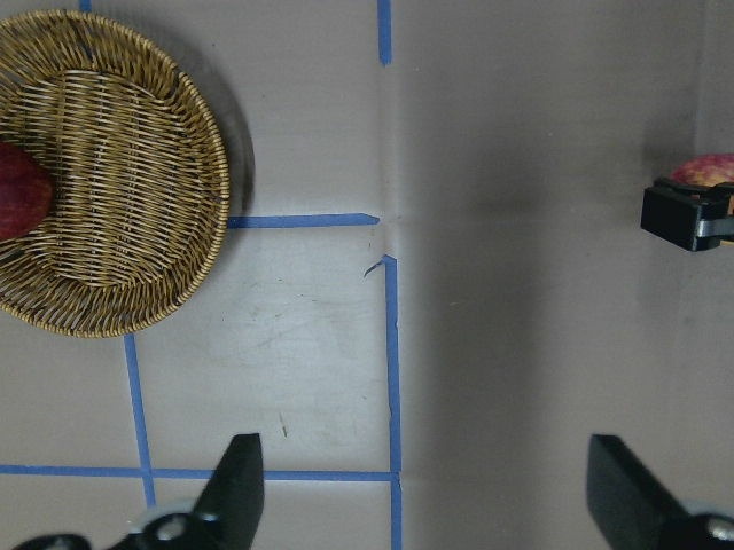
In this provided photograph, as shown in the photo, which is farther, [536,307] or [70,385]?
[70,385]

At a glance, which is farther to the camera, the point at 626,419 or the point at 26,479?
the point at 26,479

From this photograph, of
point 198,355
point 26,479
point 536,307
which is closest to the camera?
point 536,307

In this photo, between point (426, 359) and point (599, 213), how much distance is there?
0.183 meters

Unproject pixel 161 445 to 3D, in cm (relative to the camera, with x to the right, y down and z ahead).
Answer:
(-20.0, 15.9, 49.7)

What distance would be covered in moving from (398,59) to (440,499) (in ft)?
1.241

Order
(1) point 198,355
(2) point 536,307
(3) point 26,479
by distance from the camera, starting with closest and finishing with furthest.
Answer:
(2) point 536,307, (1) point 198,355, (3) point 26,479

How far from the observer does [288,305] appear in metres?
0.458

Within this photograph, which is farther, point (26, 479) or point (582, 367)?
point (26, 479)

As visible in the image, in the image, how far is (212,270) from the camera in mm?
456

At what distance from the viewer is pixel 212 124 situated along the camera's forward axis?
0.390 metres

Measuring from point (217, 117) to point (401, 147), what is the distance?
0.149 meters

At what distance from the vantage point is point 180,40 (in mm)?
416

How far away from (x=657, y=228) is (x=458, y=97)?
17.2 cm

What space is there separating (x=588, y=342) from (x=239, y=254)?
30.0cm

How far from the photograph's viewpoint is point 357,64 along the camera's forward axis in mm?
410

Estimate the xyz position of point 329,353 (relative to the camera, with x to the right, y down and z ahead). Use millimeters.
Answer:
(-41, 69, 464)

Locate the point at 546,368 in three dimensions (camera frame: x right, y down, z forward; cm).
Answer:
(14.3, 7.9, 45.1)

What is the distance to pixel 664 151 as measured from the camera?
1.332 feet

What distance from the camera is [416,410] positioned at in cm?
46.9

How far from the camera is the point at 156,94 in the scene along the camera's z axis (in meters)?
0.422

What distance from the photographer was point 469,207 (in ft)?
1.403

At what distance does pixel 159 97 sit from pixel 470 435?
1.252ft
